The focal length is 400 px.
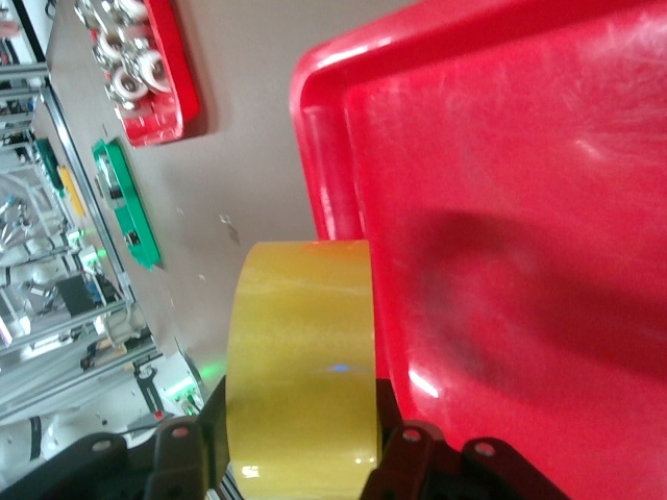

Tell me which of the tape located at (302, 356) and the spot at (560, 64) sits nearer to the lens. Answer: The tape located at (302, 356).
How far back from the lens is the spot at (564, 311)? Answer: Roughly 7.8 in.
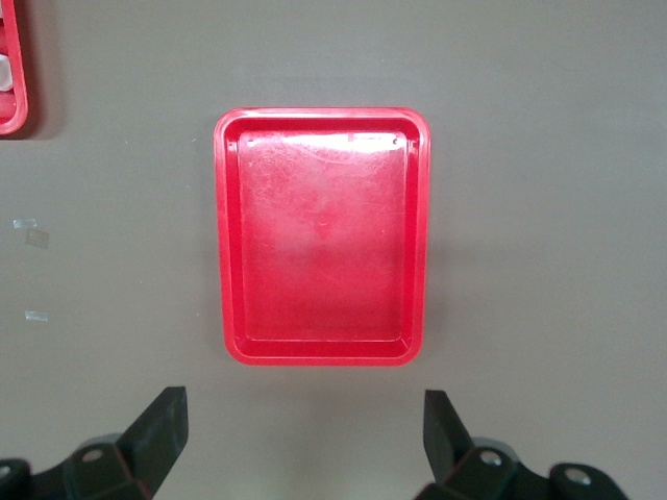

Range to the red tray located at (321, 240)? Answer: Roughly 21.3 in.
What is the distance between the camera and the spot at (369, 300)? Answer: Roughly 21.9 in.
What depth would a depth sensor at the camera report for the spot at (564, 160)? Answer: Roughly 20.4 in.
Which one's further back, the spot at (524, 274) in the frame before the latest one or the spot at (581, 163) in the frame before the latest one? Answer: The spot at (524, 274) in the frame before the latest one.
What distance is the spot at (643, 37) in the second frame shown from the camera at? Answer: Roughly 19.3 in.
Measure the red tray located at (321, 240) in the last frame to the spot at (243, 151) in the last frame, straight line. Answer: Roughly 6.0 in.
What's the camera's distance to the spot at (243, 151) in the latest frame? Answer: Roughly 20.5 in.
